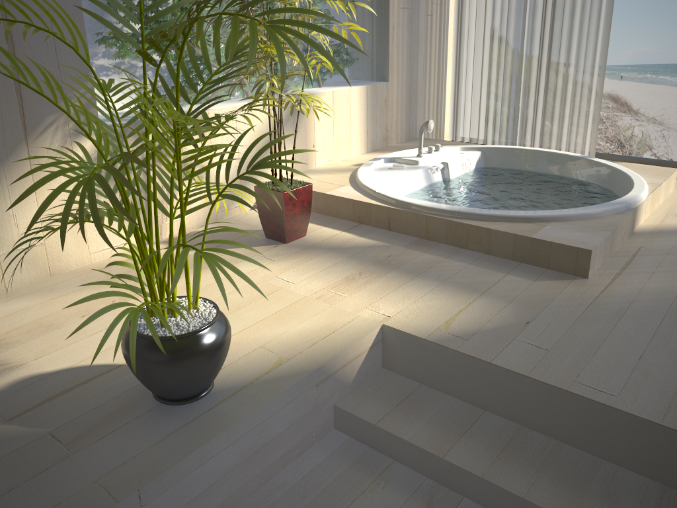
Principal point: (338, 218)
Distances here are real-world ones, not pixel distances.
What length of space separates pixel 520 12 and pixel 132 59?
9.62ft

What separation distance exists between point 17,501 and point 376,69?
340 centimetres

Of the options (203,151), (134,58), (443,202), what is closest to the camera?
(203,151)

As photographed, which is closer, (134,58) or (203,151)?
(203,151)

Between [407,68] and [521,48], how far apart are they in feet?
2.89

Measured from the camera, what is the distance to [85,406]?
1633mm

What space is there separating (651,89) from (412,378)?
1301 cm

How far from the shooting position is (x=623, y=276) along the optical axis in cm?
238

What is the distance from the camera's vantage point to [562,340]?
75.4 inches

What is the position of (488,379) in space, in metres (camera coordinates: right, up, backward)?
(0.46, -0.50, -1.81)

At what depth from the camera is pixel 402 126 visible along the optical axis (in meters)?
4.40

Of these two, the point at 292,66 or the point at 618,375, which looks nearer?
the point at 618,375

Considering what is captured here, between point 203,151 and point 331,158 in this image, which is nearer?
point 203,151

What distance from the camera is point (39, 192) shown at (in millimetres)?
2398

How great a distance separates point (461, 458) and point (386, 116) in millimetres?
2930

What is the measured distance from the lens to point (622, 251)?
2636mm

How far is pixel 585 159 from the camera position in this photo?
369 cm

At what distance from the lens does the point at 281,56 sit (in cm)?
111

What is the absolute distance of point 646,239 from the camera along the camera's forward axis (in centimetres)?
277

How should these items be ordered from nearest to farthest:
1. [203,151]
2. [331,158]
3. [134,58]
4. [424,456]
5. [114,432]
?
[203,151] < [114,432] < [424,456] < [134,58] < [331,158]

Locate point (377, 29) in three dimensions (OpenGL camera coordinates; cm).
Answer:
(27, 130, -402)

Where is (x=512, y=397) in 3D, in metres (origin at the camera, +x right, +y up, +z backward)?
(0.53, -0.54, -1.78)

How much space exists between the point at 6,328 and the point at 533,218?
85.3 inches
